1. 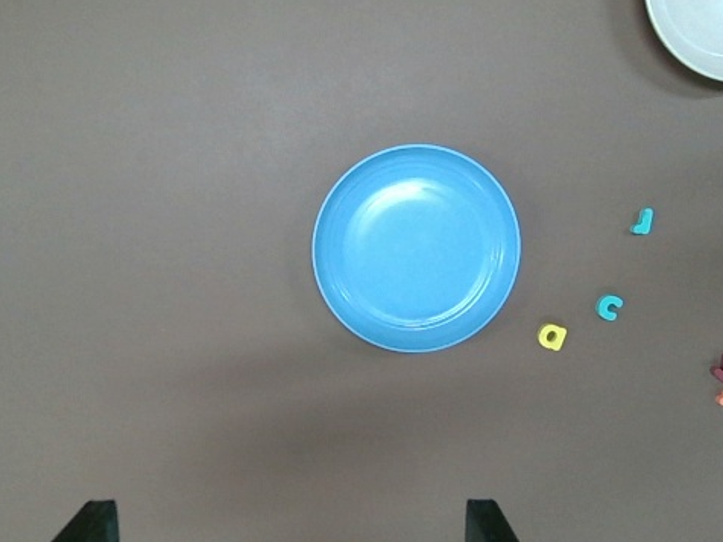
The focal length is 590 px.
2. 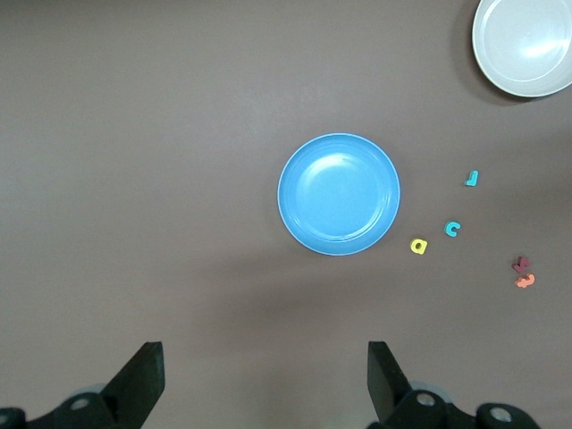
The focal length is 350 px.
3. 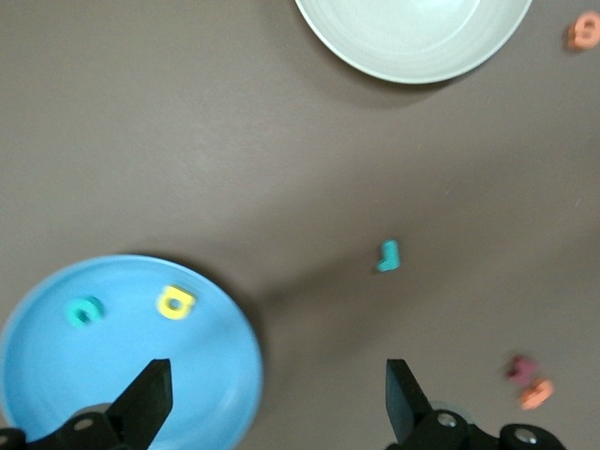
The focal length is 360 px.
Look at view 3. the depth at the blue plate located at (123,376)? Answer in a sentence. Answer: Along the camera's viewing axis, the blue plate located at (123,376) is 0.301 m out.
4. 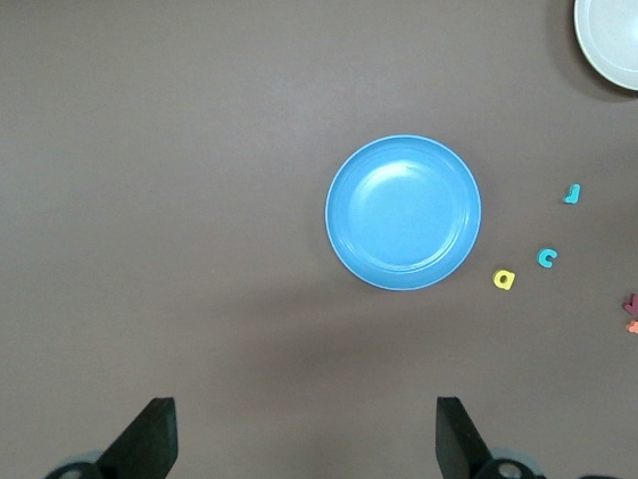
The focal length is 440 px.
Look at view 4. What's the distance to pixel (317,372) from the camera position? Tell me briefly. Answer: The camera's distance to pixel (317,372) comes out to 0.612 m.
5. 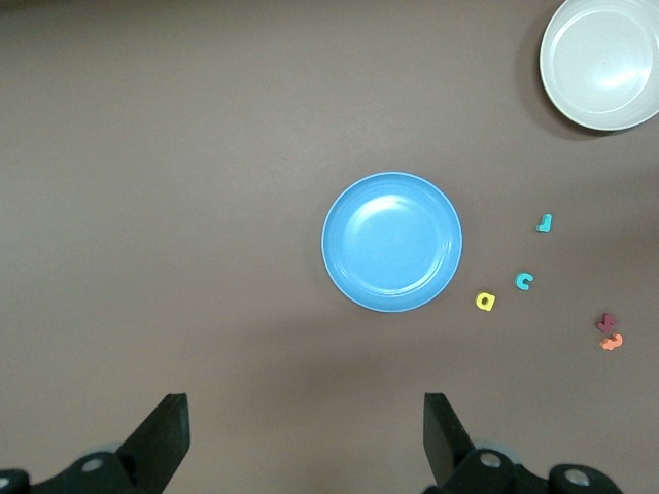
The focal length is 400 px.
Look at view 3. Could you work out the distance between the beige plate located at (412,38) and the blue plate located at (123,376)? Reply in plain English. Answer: Straight-line distance, the beige plate located at (412,38) to the blue plate located at (123,376): 0.364 m.
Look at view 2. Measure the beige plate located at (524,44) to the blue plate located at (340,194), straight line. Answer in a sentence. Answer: As the crow flies, the beige plate located at (524,44) to the blue plate located at (340,194) is 0.371 m.
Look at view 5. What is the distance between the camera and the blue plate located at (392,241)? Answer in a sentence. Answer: Seen from the camera, the blue plate located at (392,241) lies at a depth of 0.578 m.
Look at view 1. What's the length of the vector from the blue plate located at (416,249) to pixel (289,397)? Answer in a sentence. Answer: As the crow flies, the blue plate located at (416,249) to pixel (289,397) is 0.197 m.
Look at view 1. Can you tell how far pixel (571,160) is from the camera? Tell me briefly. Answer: The camera is separated from pixel (571,160) by 0.582 m.
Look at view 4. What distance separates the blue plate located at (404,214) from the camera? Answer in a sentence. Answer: From the lens, the blue plate located at (404,214) is about 0.571 m away.
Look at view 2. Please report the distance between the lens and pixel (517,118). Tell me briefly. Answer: In camera coordinates, pixel (517,118) has a depth of 0.561 m.
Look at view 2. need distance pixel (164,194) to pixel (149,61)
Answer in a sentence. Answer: The actual distance between pixel (164,194) and pixel (149,61) is close to 0.213 m.
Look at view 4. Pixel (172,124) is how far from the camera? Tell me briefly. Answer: The z-distance from the camera to pixel (172,124) is 0.573 m.
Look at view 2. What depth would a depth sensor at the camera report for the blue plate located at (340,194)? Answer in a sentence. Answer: Seen from the camera, the blue plate located at (340,194) lies at a depth of 0.574 m.
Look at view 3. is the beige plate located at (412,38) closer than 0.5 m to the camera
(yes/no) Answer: yes
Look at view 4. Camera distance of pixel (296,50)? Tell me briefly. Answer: Pixel (296,50) sits 0.553 m from the camera.
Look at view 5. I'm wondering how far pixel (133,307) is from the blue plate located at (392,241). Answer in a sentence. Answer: The distance of the blue plate located at (392,241) from pixel (133,307) is about 0.400 m.
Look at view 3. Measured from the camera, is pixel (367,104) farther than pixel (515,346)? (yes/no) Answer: no
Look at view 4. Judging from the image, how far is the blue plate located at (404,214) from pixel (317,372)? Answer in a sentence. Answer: The distance from the blue plate located at (404,214) to pixel (317,372) is 0.248 m.
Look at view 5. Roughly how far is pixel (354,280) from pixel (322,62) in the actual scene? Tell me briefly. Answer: distance from pixel (354,280) to pixel (322,62) is roughly 0.314 m
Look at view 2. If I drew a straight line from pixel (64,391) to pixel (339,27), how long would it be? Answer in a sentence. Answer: The actual distance between pixel (64,391) and pixel (339,27) is close to 0.798 m.
